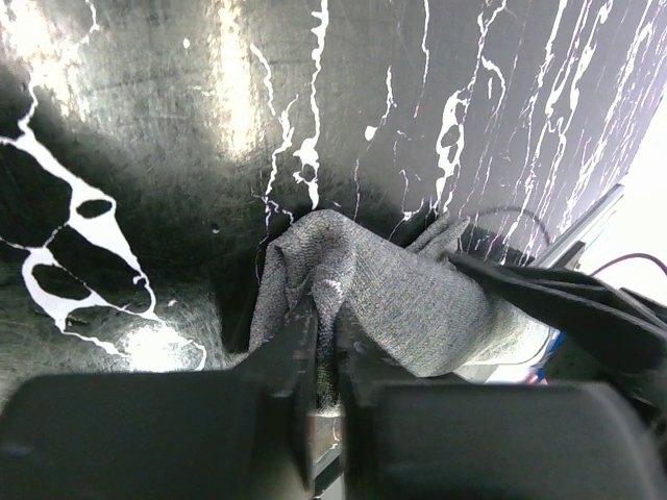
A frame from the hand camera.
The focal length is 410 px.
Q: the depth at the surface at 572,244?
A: 53 cm.
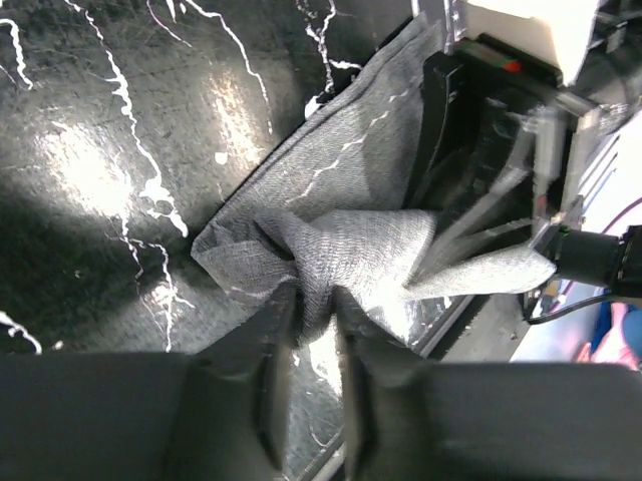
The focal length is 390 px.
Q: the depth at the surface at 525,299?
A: 44 cm.
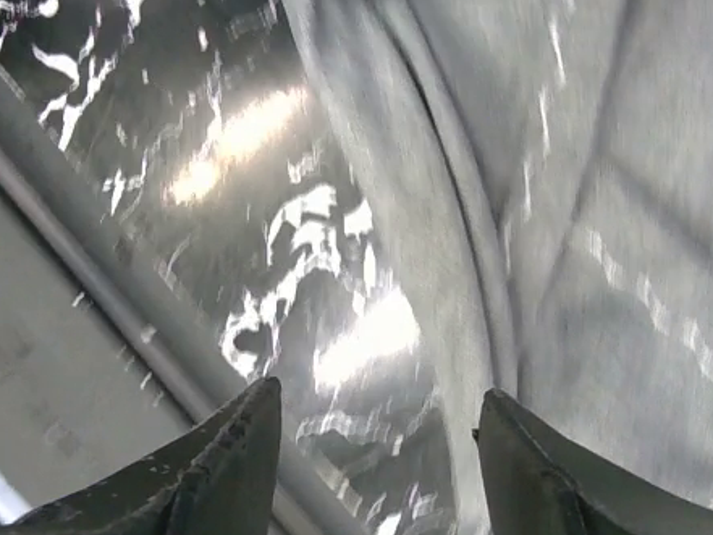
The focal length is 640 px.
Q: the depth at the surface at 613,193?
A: 23 cm.
